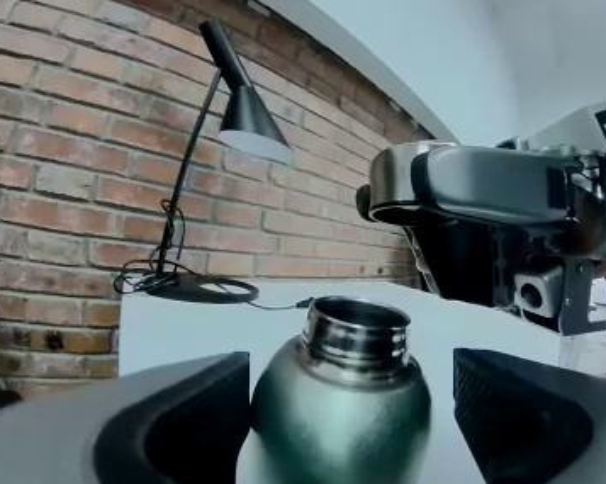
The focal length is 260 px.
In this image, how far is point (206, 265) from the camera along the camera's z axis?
578mm

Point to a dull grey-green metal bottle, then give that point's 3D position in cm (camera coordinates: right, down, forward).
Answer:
(333,452), at (0.6, 6.4, 6.6)

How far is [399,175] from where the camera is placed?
9.7 cm

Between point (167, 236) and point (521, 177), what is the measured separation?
1.540 feet

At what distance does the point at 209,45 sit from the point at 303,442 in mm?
574

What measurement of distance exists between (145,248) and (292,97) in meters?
0.52

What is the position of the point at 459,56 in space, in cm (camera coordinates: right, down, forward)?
(73.3, -92.8, 93.0)

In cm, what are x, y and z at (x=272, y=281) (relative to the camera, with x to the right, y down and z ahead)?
(-8.1, 10.3, 68.3)

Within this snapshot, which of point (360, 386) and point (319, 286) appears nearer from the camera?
point (360, 386)

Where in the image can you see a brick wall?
(34,170)

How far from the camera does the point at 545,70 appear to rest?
160.8cm

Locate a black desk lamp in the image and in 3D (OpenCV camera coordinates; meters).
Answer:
(230, 109), at (-0.139, -0.237, 0.437)

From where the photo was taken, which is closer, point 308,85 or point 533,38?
point 308,85

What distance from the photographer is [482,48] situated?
1.14 m

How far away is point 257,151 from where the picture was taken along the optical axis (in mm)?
535

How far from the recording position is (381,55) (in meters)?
0.62

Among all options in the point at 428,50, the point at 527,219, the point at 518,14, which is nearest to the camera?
the point at 527,219

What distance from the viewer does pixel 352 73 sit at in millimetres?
749

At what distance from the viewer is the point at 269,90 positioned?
604 millimetres

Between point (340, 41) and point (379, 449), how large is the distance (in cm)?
81.1
